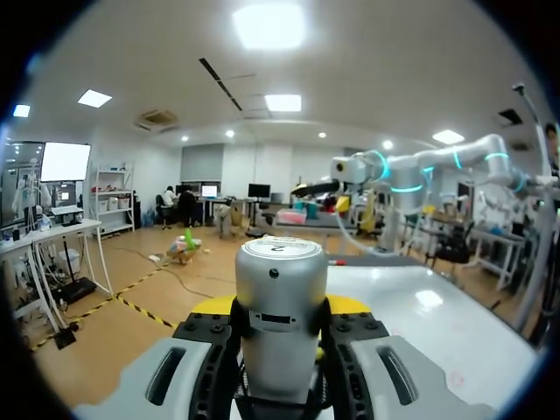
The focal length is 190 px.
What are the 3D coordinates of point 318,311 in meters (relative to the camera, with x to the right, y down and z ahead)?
(0.018, 0.050, 0.088)

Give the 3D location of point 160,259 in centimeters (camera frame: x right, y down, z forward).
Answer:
(-180.6, 62.8, 222.2)

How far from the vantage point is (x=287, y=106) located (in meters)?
2.936

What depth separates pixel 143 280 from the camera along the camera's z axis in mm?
1569

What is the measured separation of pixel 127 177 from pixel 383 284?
206.16 inches

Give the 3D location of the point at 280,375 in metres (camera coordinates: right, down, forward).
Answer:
(-0.002, 0.094, 0.079)

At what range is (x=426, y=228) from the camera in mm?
1738

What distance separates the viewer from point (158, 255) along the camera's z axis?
232.4 centimetres

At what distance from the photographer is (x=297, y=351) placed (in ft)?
0.265

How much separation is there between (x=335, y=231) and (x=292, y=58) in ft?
6.722

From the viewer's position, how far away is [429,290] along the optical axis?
38.5 cm

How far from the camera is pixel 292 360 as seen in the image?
8.0 centimetres

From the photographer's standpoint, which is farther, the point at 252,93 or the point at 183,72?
the point at 252,93

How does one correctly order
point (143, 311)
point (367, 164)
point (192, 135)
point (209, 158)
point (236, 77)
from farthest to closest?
1. point (209, 158)
2. point (192, 135)
3. point (236, 77)
4. point (143, 311)
5. point (367, 164)

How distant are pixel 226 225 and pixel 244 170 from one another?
1911mm

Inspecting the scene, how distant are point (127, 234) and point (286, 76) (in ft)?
14.488

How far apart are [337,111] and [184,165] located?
4.437 meters

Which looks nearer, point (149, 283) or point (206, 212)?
point (149, 283)

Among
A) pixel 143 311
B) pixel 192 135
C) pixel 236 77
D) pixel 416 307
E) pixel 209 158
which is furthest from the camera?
pixel 209 158

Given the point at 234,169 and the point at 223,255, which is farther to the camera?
the point at 234,169

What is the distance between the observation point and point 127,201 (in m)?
3.272

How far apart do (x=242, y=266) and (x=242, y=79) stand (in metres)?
2.875

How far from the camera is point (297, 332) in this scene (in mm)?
81
